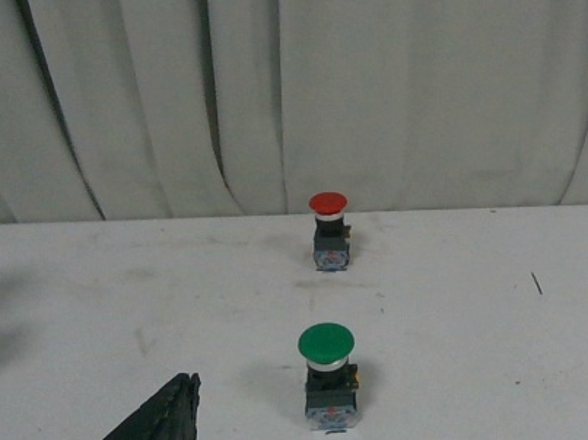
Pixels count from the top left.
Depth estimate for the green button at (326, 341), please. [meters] ~0.393 meters
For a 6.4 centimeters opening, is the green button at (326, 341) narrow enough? Yes
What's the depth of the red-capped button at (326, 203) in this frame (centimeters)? ~57.5 centimeters
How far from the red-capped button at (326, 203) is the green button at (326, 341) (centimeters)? ~21.2 centimeters
